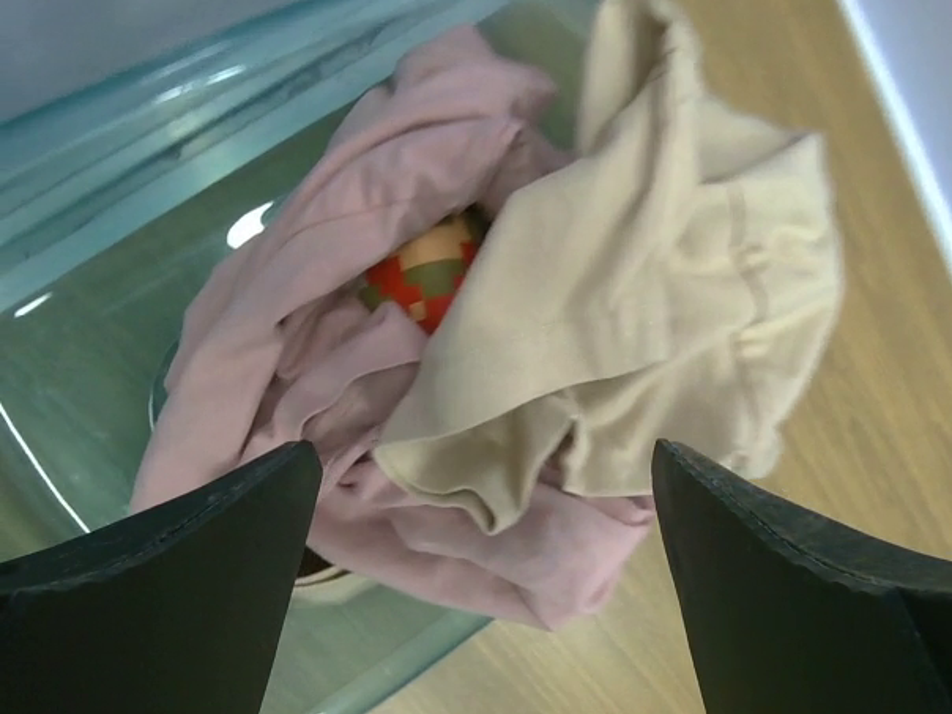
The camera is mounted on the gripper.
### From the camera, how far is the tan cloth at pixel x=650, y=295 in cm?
approximately 20.1cm

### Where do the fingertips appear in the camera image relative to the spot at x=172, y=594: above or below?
above

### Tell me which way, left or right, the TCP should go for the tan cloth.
right

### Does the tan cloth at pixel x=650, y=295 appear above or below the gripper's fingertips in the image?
above

